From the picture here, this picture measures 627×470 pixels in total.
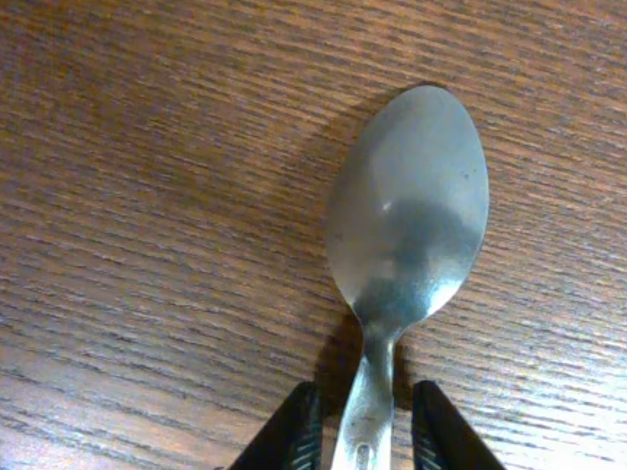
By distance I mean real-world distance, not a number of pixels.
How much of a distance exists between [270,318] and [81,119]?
5.3cm

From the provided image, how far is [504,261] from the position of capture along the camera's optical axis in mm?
94

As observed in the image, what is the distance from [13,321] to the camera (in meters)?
0.102

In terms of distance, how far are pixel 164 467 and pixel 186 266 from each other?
0.148 ft

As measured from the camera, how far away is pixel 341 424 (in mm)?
91

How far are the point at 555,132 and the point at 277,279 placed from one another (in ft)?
0.209

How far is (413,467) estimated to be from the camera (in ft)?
0.335

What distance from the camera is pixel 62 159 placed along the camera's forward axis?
0.096m

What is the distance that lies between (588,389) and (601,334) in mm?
13

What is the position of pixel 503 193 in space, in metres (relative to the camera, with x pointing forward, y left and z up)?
(0.092, -0.039, 0.009)

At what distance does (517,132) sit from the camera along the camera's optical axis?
9.0 cm

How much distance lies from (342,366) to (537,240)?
4.9 centimetres

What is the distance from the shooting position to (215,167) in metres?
0.095

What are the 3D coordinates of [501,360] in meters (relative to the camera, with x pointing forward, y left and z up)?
(0.097, -0.041, -0.027)

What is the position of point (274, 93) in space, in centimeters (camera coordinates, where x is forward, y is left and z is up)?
(9.2, 0.7, 2.7)

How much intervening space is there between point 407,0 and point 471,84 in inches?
0.78

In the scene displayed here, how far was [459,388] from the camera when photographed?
0.324 ft

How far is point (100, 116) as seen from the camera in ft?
0.311
